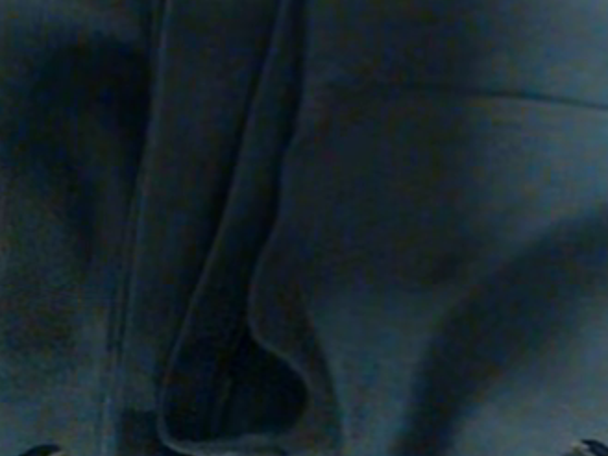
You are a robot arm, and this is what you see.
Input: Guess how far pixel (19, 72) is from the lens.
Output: 5.2 inches
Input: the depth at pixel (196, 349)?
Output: 5.3 inches
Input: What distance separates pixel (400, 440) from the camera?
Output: 5.6 inches
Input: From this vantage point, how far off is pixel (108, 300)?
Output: 5.2 inches
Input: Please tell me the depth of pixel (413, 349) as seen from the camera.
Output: 5.7 inches
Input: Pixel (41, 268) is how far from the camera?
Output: 5.2 inches
